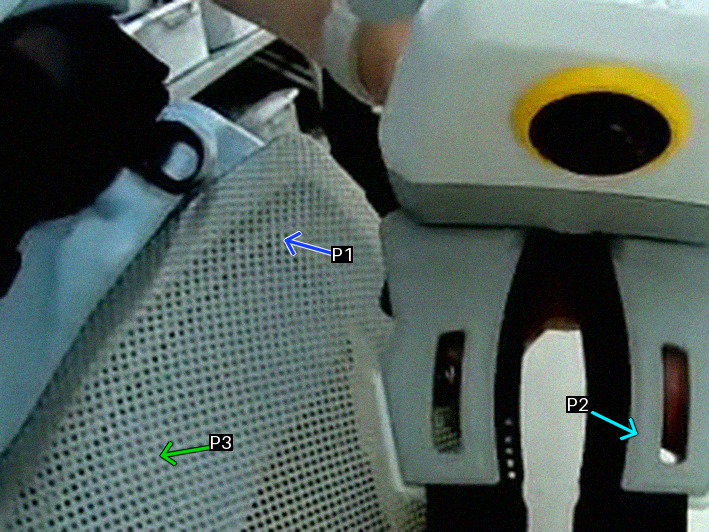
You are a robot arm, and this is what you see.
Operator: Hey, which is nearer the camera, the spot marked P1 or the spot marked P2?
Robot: The spot marked P2
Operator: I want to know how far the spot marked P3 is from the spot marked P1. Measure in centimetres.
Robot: 10.6 cm
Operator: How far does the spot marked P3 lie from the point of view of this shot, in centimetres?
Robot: 20.1 cm
